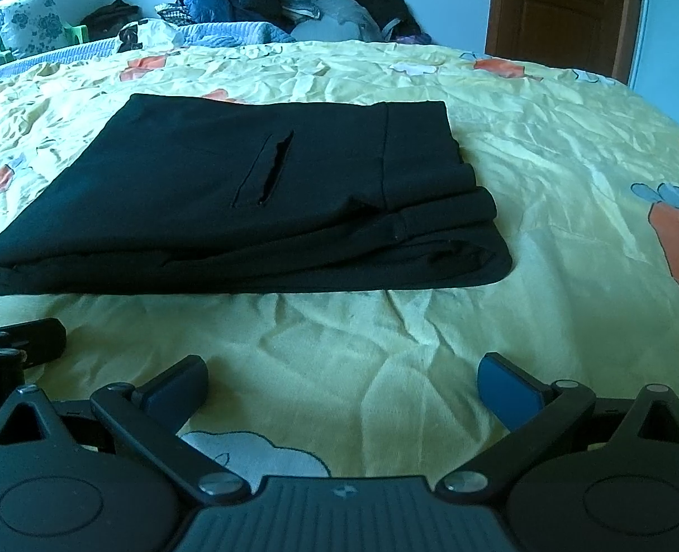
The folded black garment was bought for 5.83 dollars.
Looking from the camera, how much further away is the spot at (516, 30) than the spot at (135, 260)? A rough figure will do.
Around 179 cm, I think.
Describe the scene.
A folded black garment lies on a bed covered with a wrinkled, pale yellow-green patterned sheet. The gripper's dark jaws are in the foreground. Behind the bed are piled fabrics, a patterned cushion, blue walls and a brown door.
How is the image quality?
Somewhat grainy, with a cool tint
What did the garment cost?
5.83 dollars
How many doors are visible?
One door
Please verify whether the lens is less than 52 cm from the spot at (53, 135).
Yes
